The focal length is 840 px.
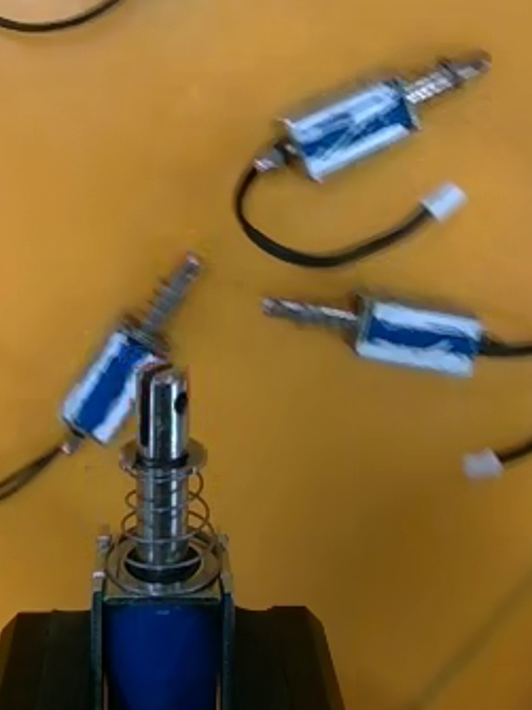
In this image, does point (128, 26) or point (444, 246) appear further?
point (444, 246)

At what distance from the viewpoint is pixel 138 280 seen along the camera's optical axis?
0.212 m

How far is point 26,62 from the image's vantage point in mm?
189

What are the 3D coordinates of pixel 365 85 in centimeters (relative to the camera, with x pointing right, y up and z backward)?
(2.4, 6.6, -20.1)

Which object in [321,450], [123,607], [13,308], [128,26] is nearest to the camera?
[123,607]

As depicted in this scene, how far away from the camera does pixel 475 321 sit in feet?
0.693

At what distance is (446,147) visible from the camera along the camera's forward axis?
21.0cm

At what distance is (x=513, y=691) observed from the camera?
0.248 meters

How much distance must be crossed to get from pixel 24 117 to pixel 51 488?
0.333 feet

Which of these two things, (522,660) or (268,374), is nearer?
(268,374)

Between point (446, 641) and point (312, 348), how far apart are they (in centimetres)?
10.1

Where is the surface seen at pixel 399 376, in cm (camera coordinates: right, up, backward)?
(3.5, -0.5, -23.1)

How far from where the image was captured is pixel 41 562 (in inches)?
9.40

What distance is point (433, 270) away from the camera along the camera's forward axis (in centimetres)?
22.1

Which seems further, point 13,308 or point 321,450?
point 321,450

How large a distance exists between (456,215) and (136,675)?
152mm

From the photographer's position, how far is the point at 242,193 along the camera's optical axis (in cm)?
20.3

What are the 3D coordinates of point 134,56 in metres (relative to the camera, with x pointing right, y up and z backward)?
(-0.031, 0.072, -0.192)

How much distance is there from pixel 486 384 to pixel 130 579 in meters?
0.154

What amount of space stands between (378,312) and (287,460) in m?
0.053

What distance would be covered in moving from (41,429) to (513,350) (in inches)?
4.95

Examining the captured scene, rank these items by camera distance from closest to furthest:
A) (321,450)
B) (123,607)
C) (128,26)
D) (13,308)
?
(123,607), (128,26), (13,308), (321,450)

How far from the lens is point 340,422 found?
0.234 meters
